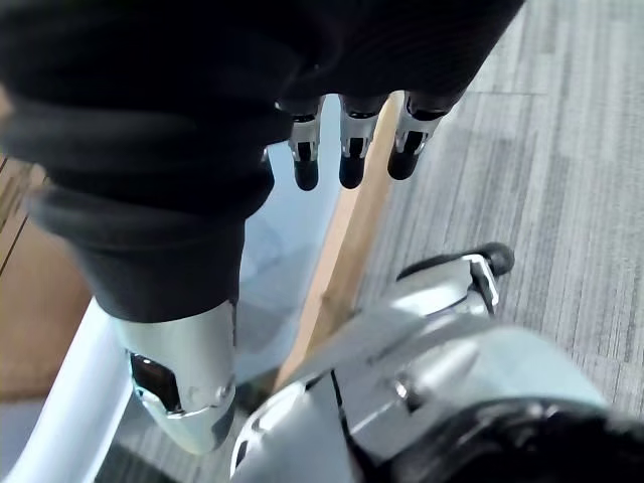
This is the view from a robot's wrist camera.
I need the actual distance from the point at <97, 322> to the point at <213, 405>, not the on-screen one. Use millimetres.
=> 74 mm
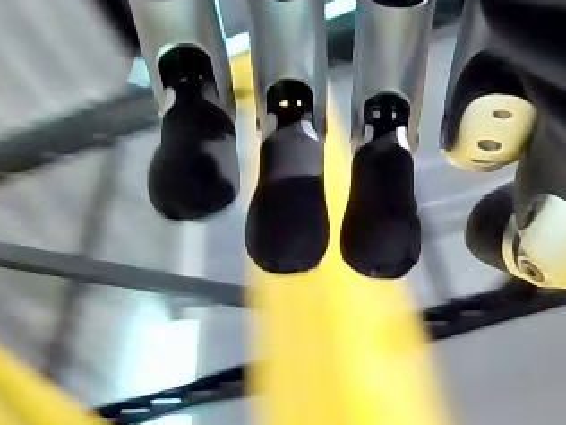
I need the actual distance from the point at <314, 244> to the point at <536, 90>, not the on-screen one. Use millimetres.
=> 71 mm
